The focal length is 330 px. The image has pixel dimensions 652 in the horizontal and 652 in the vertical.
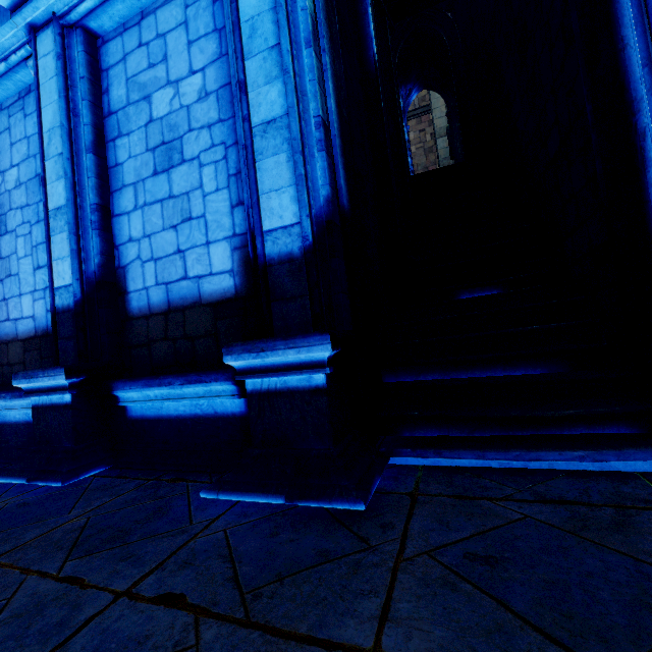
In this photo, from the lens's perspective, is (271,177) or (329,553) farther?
(271,177)

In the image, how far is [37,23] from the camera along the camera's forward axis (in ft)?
13.9

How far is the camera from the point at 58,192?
4.09 m

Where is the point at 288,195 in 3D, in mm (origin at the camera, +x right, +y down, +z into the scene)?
(-331, -1165, 2900)

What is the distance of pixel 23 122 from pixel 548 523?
7.89 meters

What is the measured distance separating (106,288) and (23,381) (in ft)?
4.49

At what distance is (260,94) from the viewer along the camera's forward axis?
119 inches

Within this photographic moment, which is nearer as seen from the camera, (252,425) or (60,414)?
(252,425)

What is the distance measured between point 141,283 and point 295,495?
3237mm

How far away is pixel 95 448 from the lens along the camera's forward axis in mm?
3732

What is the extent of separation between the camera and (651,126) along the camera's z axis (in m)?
2.28

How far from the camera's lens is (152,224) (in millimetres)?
4000

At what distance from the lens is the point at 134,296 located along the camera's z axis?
161 inches

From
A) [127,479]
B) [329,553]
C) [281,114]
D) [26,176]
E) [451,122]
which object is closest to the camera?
[329,553]

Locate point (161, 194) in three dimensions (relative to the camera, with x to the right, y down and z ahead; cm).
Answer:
(-199, -160, 395)

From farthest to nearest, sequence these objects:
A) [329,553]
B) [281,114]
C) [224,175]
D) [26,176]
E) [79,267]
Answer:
[26,176], [79,267], [224,175], [281,114], [329,553]

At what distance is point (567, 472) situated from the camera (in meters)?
2.34

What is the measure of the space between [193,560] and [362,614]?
1021 millimetres

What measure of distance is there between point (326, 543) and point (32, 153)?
6.62 m

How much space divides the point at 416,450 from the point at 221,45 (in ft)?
15.5

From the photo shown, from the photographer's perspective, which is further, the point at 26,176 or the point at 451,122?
the point at 451,122

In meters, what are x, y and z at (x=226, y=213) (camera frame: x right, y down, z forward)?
(-1.10, -1.24, 3.60)

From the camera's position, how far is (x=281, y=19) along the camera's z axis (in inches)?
114
